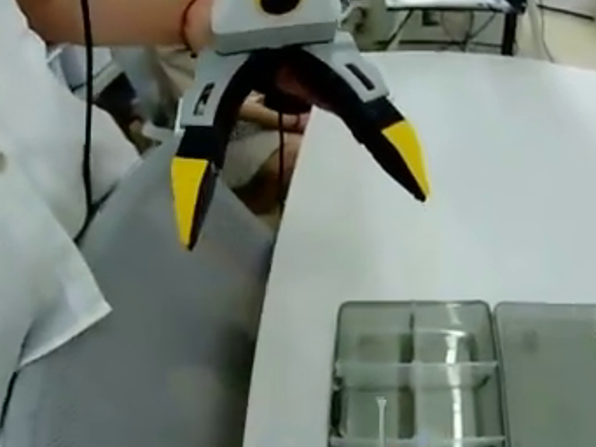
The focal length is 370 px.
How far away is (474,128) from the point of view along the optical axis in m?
0.471

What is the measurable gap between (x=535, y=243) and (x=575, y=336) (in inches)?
4.81

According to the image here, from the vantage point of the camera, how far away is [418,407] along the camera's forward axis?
0.243 meters

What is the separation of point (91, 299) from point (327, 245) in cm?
23.3

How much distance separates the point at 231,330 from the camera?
330 millimetres

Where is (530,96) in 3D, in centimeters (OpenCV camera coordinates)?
(37.6, -23.9, 51.9)

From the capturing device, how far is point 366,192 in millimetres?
418

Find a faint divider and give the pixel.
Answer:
(381, 425)

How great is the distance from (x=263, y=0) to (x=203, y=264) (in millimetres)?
224

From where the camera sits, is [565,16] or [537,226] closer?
[537,226]

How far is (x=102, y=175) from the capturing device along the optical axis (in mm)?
275

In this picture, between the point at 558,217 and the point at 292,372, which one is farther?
the point at 558,217

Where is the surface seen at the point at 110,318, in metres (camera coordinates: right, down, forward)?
(-0.144, 0.062, 0.247)

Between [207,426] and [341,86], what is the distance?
0.275m

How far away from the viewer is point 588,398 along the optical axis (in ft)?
0.615

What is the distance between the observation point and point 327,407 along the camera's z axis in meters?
0.263

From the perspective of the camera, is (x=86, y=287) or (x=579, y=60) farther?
(x=579, y=60)

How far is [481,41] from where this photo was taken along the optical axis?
2287 millimetres
